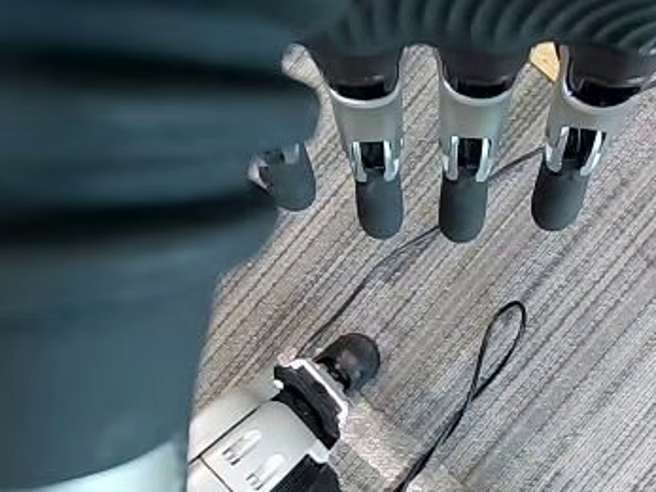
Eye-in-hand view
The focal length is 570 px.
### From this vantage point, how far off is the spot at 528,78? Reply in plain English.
Measured from the camera, the spot at 528,78 is 68 cm away.

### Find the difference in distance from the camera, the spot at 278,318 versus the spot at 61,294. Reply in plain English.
The camera's distance to the spot at 278,318 is greater than its distance to the spot at 61,294 by 61 cm.

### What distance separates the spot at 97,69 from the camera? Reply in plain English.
The spot at 97,69 sits 6 cm from the camera.

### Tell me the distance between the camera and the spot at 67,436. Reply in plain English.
In camera coordinates, the spot at 67,436 has a depth of 8 cm.

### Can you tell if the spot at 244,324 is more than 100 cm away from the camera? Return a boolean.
false

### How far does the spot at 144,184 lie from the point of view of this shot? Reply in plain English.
The spot at 144,184 appears at a camera distance of 7 cm.

